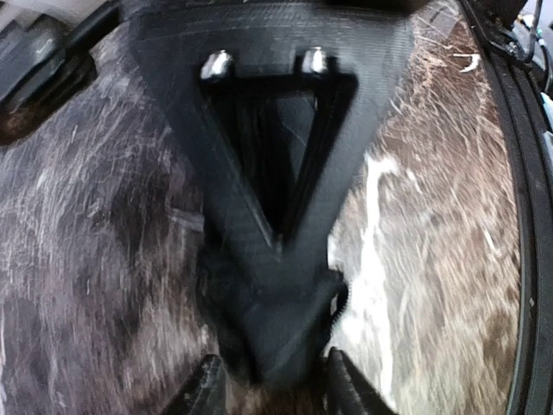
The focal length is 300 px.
Query: I'm checking: the point at column 47, row 245 further than 10 inches from the camera?
1. No
2. Yes
Result: 1
Query: Tell me: the point at column 176, row 134 or the point at column 441, row 101, which is nearer the camera?
1. the point at column 441, row 101
2. the point at column 176, row 134
Result: 2
Query: the depth at the point at column 492, row 149?
1. 14.8 inches
2. 23.4 inches
3. 6.0 inches
4. 9.4 inches
Result: 3
Query: Which is closest to the camera between the point at column 49, row 128 and the point at column 210, row 162?
1. the point at column 210, row 162
2. the point at column 49, row 128
Result: 1
Query: From the camera, how far is the point at column 416, row 320?
1. 4.3 inches
2. 2.6 inches
Result: 1
Query: Estimate the true distance between the point at column 441, row 101 and the point at column 416, row 320.
1. 2.0 inches
2. 5.5 inches
3. 3.3 inches
Result: 2
